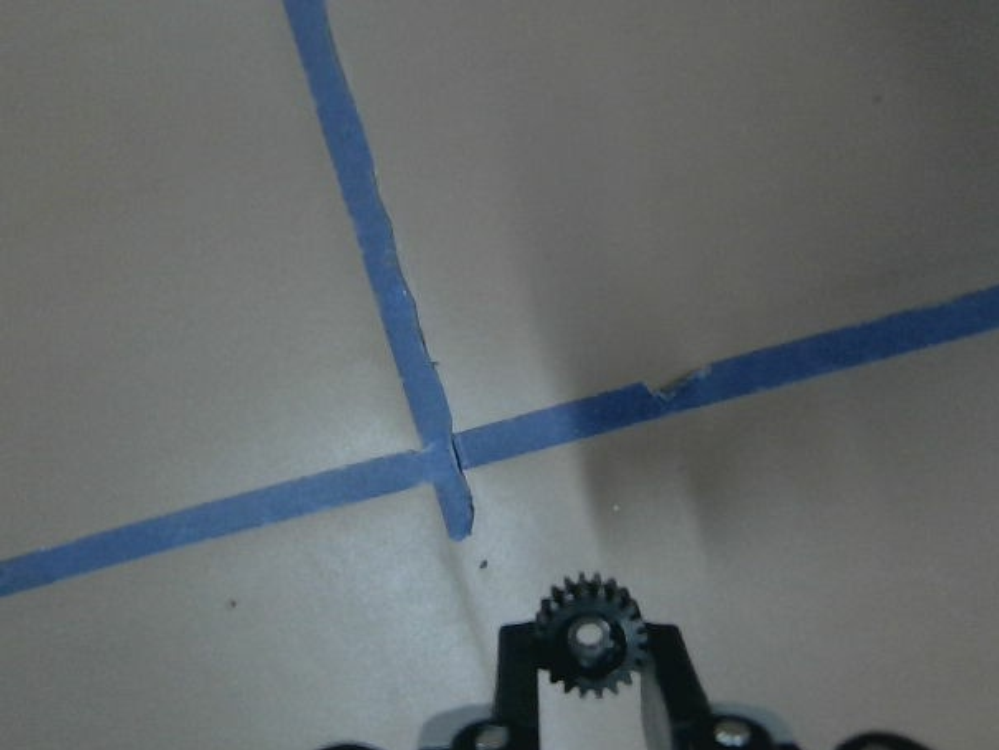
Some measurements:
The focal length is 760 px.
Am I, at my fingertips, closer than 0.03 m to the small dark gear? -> yes
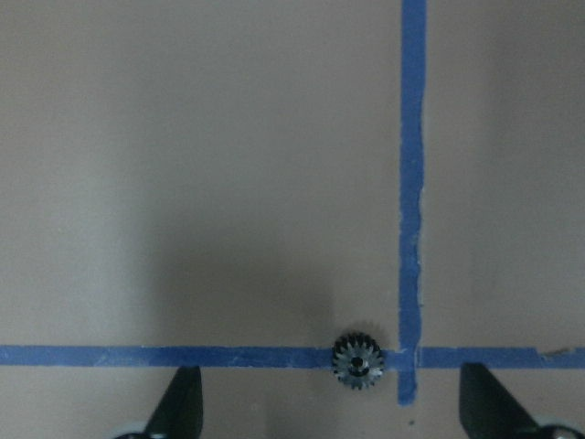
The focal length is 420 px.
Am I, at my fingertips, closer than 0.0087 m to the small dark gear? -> no
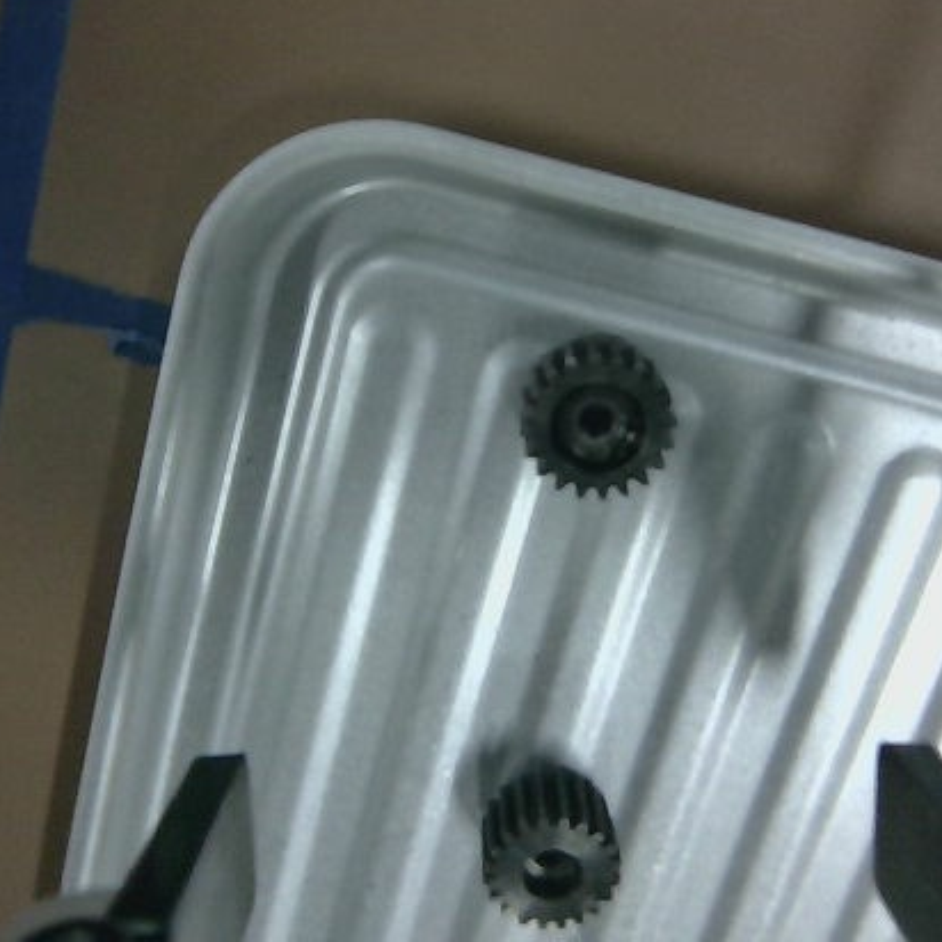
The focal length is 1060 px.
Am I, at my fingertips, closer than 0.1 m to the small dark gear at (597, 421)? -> yes
